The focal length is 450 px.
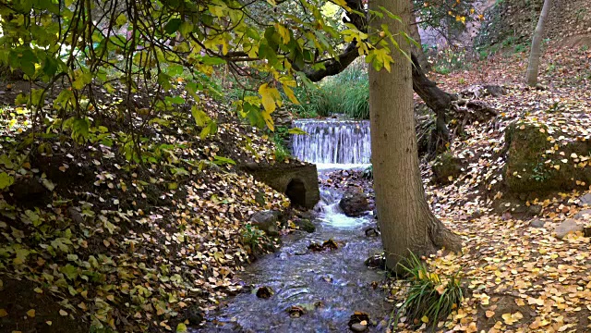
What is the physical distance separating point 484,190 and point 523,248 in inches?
86.2

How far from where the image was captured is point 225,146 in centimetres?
763

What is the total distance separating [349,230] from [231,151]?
2392mm

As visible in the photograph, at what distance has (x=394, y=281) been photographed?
4805mm

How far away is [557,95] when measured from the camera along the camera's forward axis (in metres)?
8.57

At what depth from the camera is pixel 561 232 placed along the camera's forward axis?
4.41 m

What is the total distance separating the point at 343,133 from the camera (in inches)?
457

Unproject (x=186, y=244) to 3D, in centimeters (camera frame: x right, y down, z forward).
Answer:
(-125, 90, 516)

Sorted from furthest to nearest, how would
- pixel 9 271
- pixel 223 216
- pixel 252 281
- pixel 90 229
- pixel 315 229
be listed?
pixel 315 229 → pixel 223 216 → pixel 252 281 → pixel 90 229 → pixel 9 271

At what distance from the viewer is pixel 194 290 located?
14.8ft

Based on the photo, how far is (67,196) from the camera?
4449mm

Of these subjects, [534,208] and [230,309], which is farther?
[534,208]

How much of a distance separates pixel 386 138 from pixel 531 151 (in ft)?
8.24

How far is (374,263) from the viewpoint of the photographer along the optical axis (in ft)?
17.9

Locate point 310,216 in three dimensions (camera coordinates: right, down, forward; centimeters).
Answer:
(27, 90, 800)

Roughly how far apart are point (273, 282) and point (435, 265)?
1.80m

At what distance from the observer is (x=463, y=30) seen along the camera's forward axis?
60.7ft

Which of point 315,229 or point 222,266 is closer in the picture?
point 222,266

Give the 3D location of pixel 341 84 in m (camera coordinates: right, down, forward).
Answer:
(1.51, -2.70, 14.77)

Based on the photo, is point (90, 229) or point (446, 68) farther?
point (446, 68)

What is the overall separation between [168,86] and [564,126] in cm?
548

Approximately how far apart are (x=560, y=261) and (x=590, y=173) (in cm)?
209

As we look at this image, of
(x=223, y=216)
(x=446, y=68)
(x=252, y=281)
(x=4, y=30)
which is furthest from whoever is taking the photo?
(x=446, y=68)
